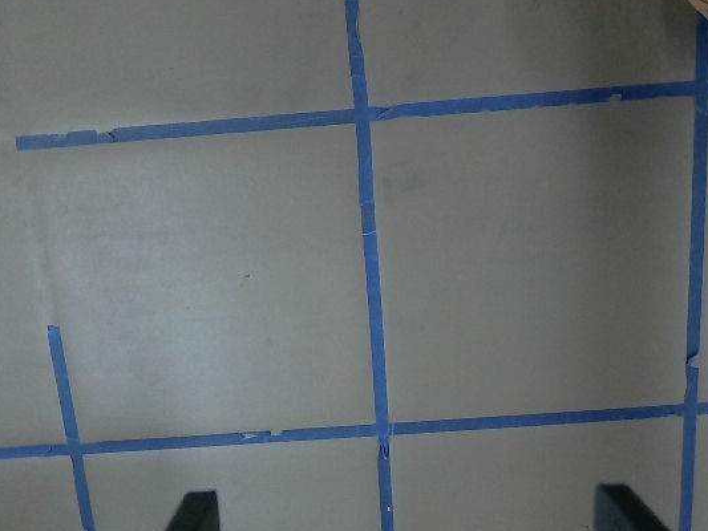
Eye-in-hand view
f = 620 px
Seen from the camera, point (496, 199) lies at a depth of 44.4 centimeters.
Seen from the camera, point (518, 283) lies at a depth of 45.5 centimeters.
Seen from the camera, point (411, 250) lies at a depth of 45.2 centimeters.
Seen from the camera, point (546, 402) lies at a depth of 47.2 centimeters.
